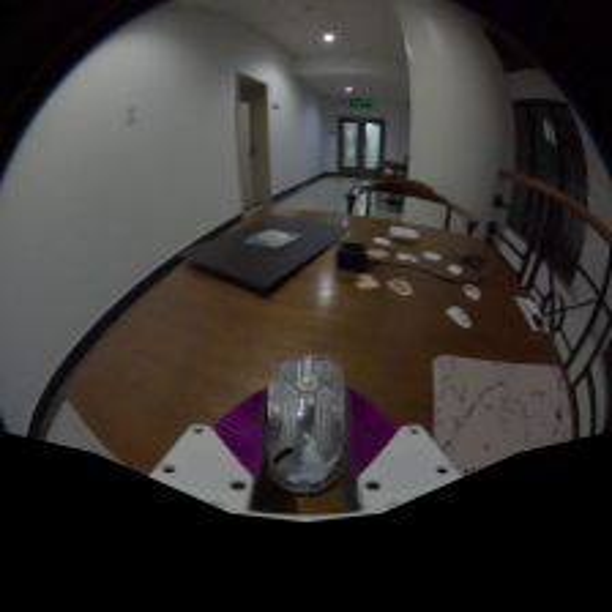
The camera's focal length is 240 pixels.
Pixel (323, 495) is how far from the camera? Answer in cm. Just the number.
16.3

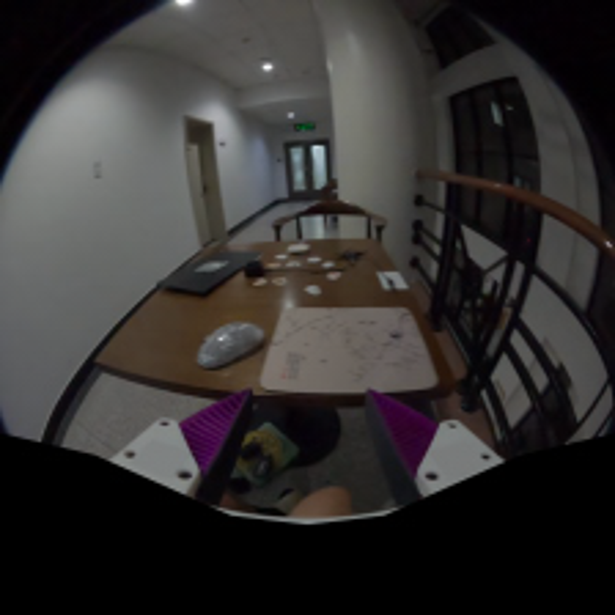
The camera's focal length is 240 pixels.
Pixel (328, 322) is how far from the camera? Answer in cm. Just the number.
44.1

